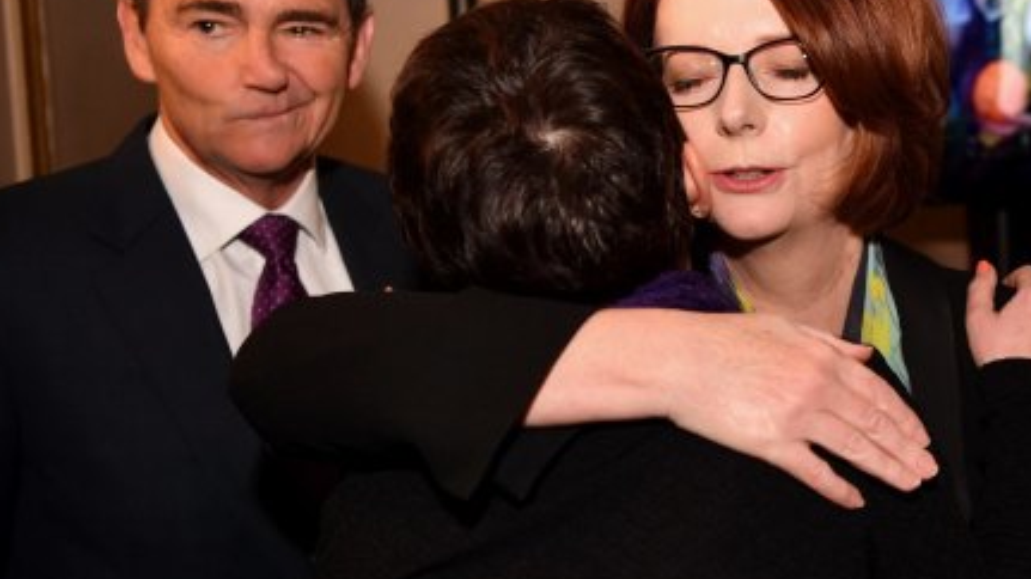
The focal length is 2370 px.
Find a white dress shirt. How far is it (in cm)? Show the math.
Location: (233, 218)
Endpoints: (149, 149), (348, 290)
Size in the image = sqrt((348 - 149)^2 + (290 - 149)^2) = 244 px
Real size: about 18.9 cm
Depth = focal length * real size / size in the image = 2370 * 18.9 / 244 = 183.6 cm
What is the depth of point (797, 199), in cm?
169.6
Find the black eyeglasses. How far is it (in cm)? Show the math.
Location: (714, 70)
Endpoints: (659, 72), (814, 72)
Size in the image = 814 - 659 = 155 px
Real size: about 10.9 cm
Depth = focal length * real size / size in the image = 2370 * 10.9 / 155 = 166.7 cm
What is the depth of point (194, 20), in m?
1.832
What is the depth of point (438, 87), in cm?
136.9
